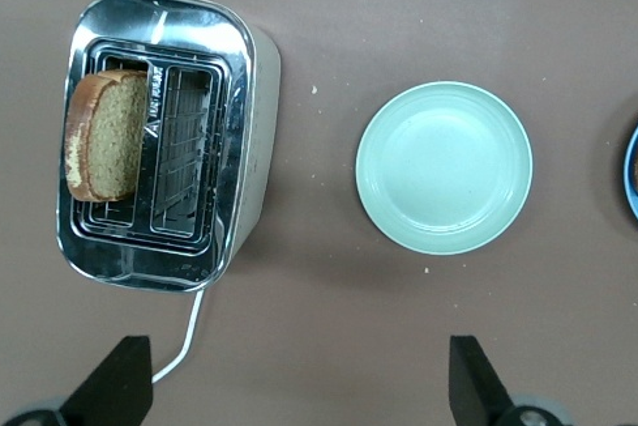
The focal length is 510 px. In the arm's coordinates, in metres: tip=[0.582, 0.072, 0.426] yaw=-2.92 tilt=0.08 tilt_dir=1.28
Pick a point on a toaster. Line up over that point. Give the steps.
Toaster: pixel (245, 135)
Spot straight below the gripper: (340, 150)
Offset right in the picture ≈ -0.071 m
Offset up in the picture ≈ 0.041 m
Picture right, in the arm's axes = (cos(yaw), sin(yaw)) = (cos(-2.92), sin(-2.92)) = (-0.976, -0.220)
Picture up, in the arm's axes = (-sin(yaw), cos(yaw)) = (0.220, -0.976)
Move = offset right * picture right + offset up * picture up = -0.071 * (-0.976, -0.220) + 0.041 * (0.220, -0.976) = (0.078, -0.024) m
Target = tip + move = (0.582, 0.072) + (0.078, -0.024) = (0.660, 0.048) m
Length of the move = sqrt(0.078^2 + (-0.024)^2) = 0.082 m
Already lined up (within 0.02 m)? 0.082 >= 0.02, so no
